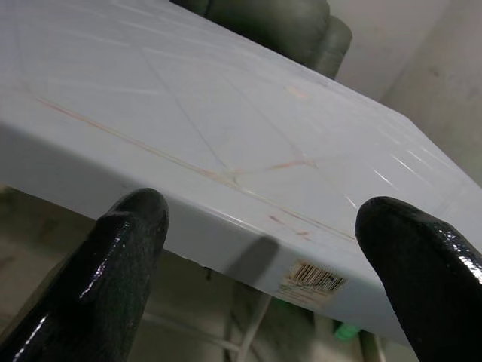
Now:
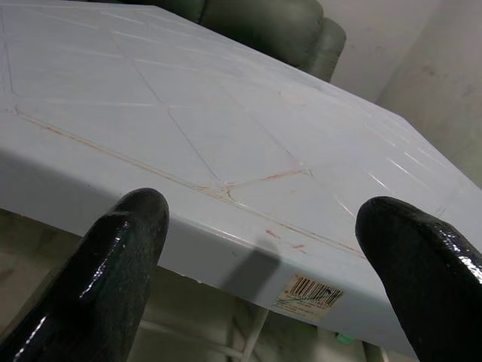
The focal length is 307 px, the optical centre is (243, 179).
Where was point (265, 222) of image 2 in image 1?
[270, 209]
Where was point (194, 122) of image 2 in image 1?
[201, 111]
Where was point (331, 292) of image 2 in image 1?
[334, 279]
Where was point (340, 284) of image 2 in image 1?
[343, 272]
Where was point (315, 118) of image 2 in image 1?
[320, 113]
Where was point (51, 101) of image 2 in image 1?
[62, 84]
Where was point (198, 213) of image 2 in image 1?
[205, 197]
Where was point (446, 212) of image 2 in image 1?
[448, 209]
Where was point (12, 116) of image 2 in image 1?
[24, 96]
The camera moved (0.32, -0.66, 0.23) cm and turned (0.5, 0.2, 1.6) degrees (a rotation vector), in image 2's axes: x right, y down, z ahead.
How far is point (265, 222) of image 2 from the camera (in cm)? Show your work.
In image 1: (270, 209)
Lens distortion: small
Corrected for the turn = (270, 209) rotated by (-0.5, -0.2, -1.6) degrees = (270, 211)
Disparity in y = 211 - 222 = -11 px
Pixels from centre = 211 - 179 = 32 px
Depth = (focal length * move down - pixels from centre * move ahead) / disparity = (307 * (-0.66) - 32 * 0.23) / (-11) = (-202.62 - 7.36) / (-11) = -209.98 / (-11) = 19.1 cm
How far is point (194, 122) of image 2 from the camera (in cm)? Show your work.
In image 1: (201, 111)
Lens distortion: small
Corrected for the turn = (201, 111) rotated by (-0.5, -0.2, -1.6) degrees = (198, 115)
Disparity in y = 115 - 122 = -7 px, too small to triangulate
Depth by eye: about 26.2 cm
